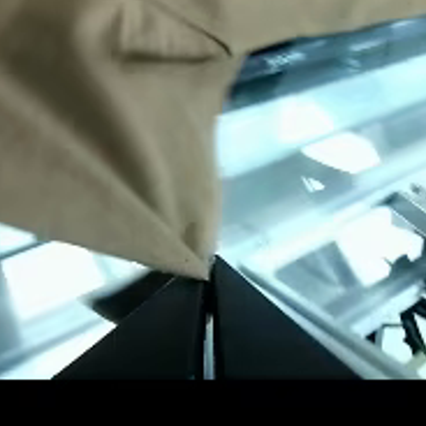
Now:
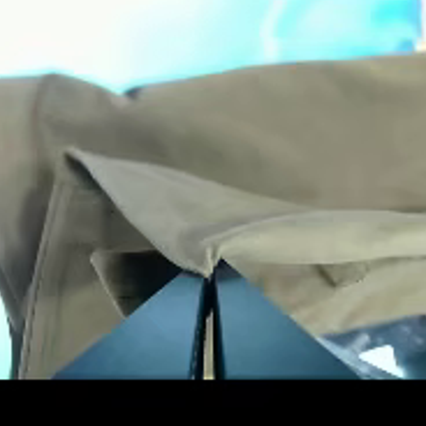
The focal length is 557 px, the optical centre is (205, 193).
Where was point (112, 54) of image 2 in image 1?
out of view
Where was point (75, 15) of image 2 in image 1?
out of view
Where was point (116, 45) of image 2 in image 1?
out of view
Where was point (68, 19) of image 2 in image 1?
out of view
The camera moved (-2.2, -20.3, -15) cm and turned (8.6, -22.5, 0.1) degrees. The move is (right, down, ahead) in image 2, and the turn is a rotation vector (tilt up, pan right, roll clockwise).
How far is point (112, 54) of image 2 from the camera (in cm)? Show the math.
In image 1: out of view, so can't triangulate
Depth ≈ 30.1 cm
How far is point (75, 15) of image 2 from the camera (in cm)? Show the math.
In image 1: out of view, so can't triangulate
Depth ≈ 29.0 cm
